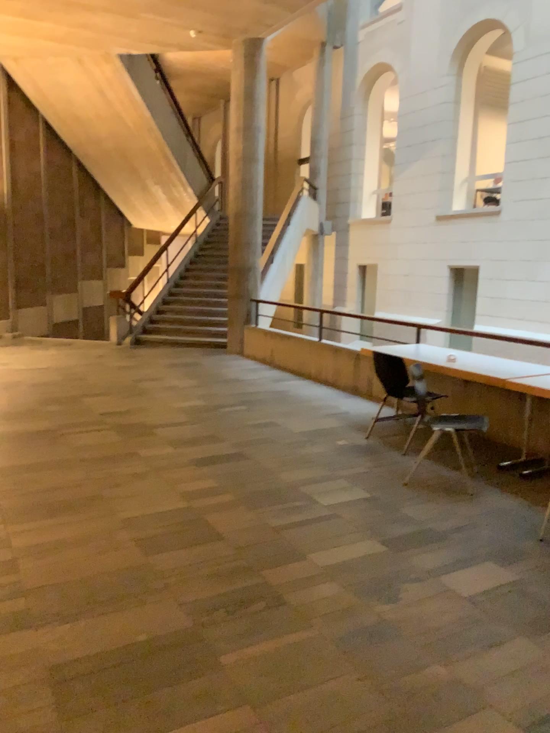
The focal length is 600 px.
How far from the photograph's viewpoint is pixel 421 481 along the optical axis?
433cm

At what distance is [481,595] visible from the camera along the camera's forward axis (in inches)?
112

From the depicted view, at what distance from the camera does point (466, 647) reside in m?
2.47

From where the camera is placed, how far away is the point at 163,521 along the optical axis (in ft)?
11.7

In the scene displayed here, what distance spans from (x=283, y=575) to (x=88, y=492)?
1.59 metres

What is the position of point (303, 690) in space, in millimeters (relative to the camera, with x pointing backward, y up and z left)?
(-2201, -1193, -101)

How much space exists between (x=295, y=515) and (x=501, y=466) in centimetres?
189

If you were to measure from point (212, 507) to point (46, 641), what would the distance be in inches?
58.1

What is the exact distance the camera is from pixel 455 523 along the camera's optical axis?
144 inches

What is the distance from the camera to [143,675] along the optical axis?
225 cm

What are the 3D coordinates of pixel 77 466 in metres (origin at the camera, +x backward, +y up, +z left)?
(-4.38, -0.75, 1.45)

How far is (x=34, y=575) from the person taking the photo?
2.92 m

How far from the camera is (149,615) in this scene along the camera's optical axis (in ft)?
8.63

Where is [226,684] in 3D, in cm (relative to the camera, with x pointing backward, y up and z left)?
(-222, -118, 18)

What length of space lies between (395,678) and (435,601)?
1.98 ft

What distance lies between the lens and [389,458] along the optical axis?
4824mm
